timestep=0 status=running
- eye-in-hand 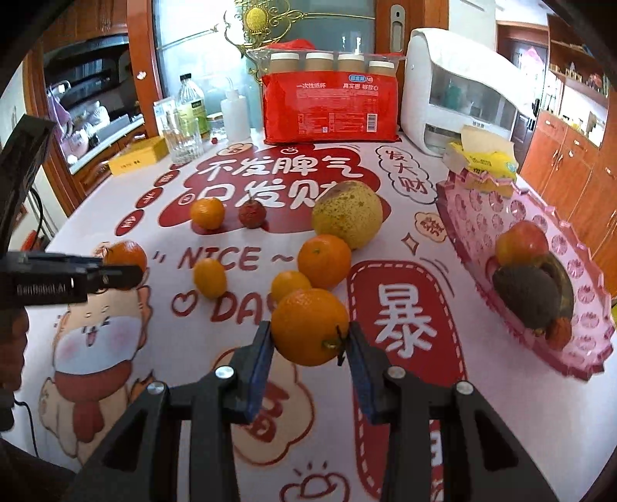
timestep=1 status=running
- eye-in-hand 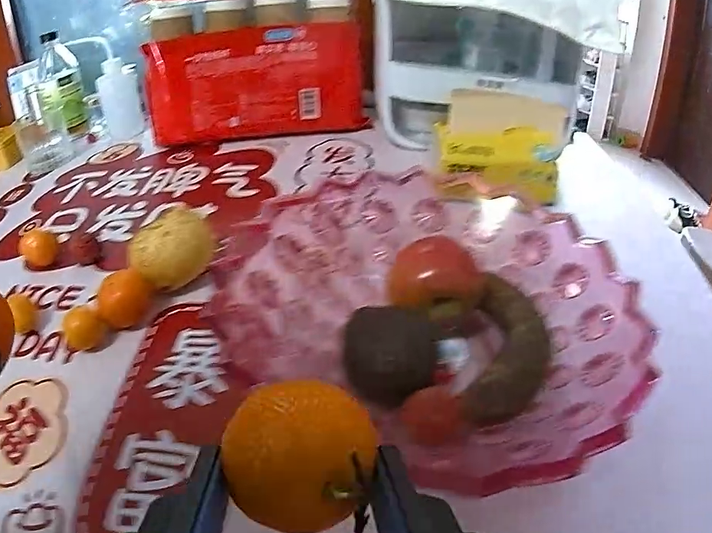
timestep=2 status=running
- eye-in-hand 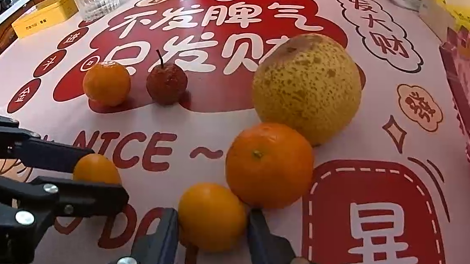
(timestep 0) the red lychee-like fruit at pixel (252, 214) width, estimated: 1.2 in
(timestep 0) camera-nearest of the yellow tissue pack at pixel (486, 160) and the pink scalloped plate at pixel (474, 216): the pink scalloped plate
